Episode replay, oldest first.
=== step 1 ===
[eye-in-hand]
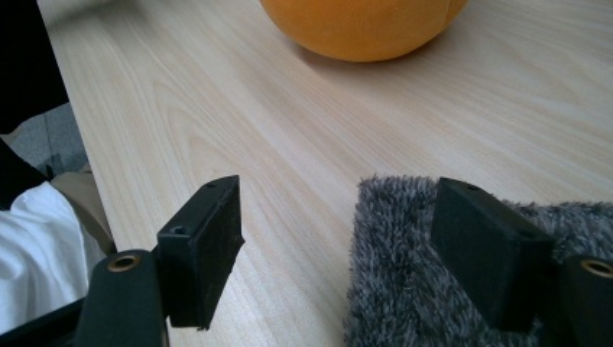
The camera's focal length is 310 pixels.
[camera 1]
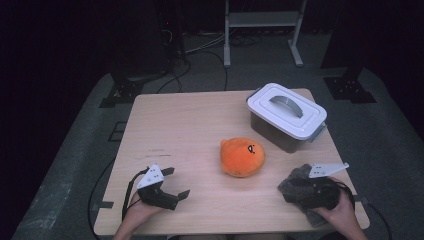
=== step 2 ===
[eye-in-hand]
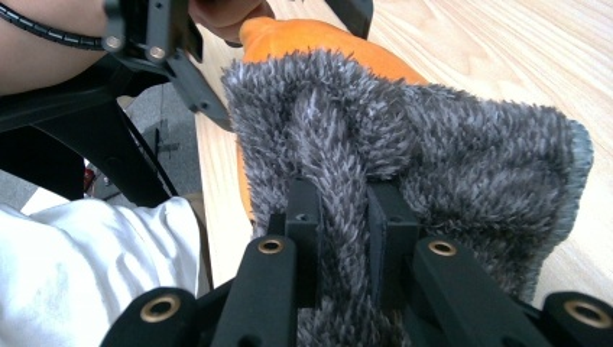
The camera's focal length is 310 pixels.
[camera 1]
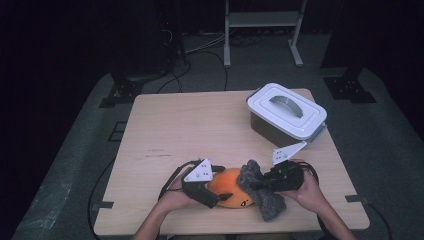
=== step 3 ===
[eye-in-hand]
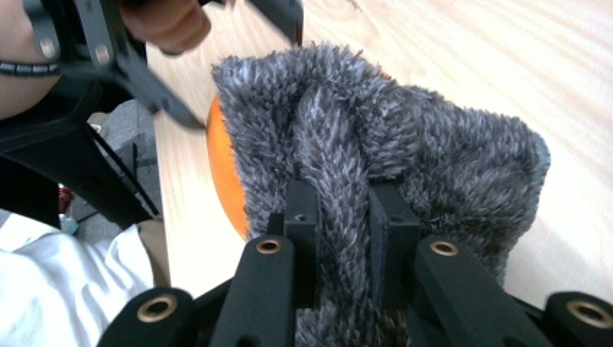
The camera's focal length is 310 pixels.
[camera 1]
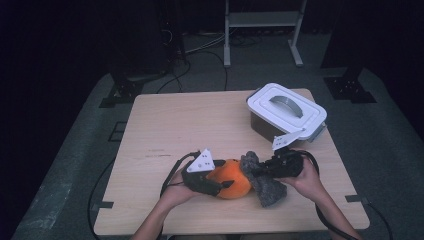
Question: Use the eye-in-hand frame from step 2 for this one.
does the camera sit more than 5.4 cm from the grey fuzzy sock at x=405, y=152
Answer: yes

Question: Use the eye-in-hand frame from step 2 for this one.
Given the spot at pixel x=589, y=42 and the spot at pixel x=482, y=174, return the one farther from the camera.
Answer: the spot at pixel x=589, y=42

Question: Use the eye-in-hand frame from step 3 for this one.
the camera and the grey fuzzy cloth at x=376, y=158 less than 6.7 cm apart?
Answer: no

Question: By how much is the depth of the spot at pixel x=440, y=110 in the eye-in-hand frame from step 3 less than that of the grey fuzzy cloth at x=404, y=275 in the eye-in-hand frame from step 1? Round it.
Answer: 3 cm

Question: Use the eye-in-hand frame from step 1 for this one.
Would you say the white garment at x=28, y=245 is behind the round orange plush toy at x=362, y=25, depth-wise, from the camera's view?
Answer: yes

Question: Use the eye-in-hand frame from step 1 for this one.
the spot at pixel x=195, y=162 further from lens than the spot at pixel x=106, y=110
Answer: no

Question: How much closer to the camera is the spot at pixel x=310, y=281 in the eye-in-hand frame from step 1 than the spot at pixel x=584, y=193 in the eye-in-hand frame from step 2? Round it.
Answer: 3 cm

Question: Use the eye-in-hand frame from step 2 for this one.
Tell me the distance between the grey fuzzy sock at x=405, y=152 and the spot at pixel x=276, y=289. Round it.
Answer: 5 cm

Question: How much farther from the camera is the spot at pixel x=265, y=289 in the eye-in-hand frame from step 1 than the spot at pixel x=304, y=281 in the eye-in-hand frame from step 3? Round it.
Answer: 7 cm

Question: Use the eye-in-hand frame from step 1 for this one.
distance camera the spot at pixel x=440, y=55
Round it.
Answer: 20 cm

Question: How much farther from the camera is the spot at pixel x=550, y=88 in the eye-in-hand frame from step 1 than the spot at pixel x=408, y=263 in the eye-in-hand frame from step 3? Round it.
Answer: 9 cm

